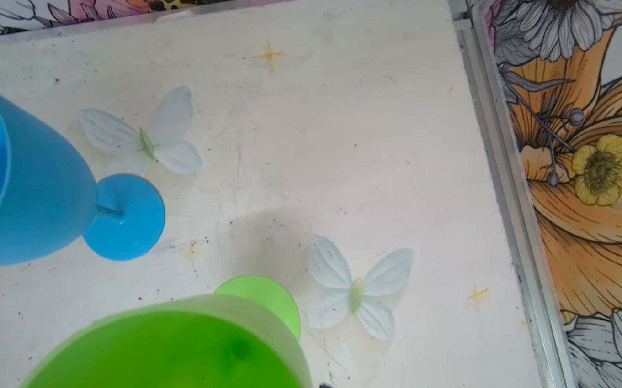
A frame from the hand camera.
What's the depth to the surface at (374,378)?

10.8 in

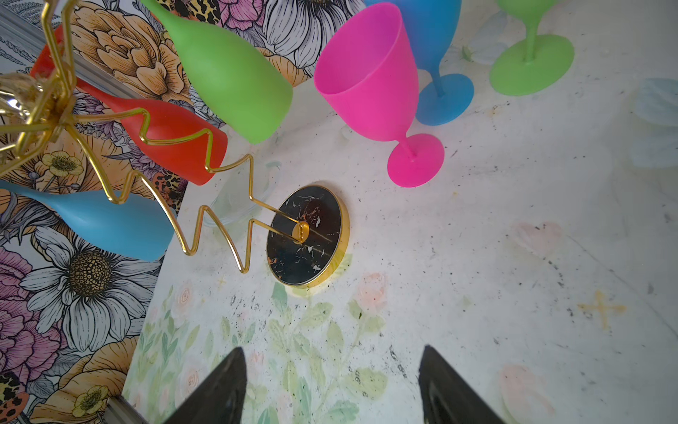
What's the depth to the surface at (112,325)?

24.3 in

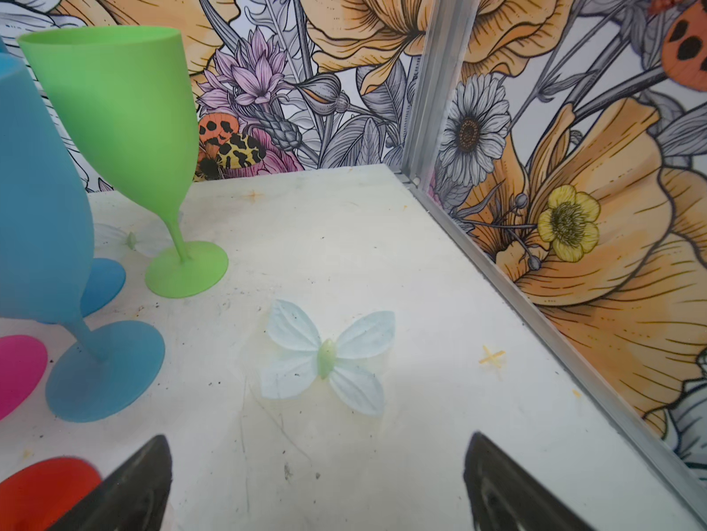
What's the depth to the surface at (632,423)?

10.4 in

